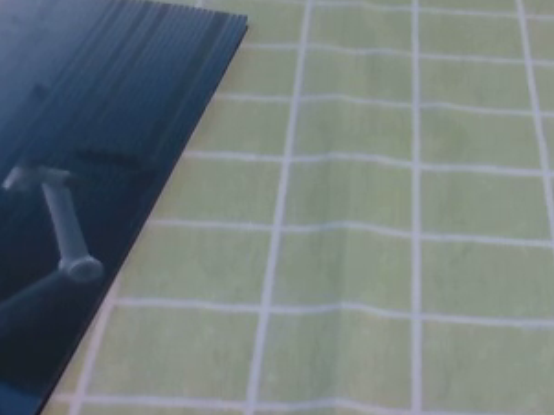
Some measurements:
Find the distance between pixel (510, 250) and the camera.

37.1 cm

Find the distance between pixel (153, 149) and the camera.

41.2 cm

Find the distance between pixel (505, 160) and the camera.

41.3 cm

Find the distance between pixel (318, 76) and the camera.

45.7 cm

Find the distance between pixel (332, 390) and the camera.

32.1 cm

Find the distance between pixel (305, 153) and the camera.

41.4 cm

